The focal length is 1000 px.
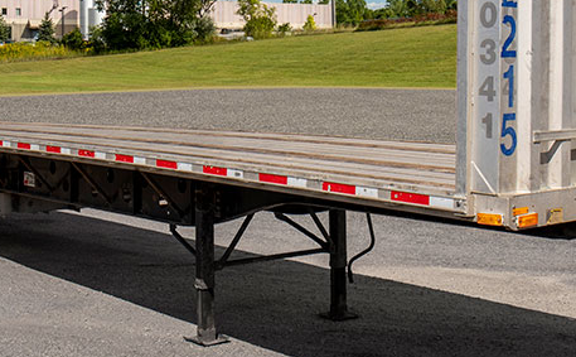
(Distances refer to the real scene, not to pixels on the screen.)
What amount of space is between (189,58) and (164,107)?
28259 mm

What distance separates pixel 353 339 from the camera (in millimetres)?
7252

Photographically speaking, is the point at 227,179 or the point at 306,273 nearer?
the point at 227,179

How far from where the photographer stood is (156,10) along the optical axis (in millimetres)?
69358

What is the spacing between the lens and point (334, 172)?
5.90 metres

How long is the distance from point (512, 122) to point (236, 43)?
6252 centimetres

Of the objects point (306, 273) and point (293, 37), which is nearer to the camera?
point (306, 273)

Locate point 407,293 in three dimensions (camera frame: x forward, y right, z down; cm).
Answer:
(877, 105, 100)

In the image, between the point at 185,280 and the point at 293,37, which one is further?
the point at 293,37

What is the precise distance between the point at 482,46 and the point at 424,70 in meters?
38.0

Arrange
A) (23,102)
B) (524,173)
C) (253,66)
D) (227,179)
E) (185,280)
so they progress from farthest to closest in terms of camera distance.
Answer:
(253,66) → (23,102) → (185,280) → (227,179) → (524,173)

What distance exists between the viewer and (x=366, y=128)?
2362 cm

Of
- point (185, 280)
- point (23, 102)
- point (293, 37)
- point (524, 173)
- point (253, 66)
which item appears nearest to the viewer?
point (524, 173)

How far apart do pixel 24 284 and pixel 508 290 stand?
4.33m

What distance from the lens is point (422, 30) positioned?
2319 inches

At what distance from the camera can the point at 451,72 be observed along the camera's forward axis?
41.5m

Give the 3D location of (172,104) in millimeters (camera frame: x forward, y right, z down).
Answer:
(29480, -3441, -2210)

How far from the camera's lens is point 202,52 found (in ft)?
197

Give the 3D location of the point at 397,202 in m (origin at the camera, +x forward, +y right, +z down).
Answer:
(5.02, 0.55, 0.12)

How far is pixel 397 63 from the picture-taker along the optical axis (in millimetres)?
45637

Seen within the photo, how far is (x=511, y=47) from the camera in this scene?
4725 mm

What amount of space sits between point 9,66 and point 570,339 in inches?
1912

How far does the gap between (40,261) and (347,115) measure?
1694 cm
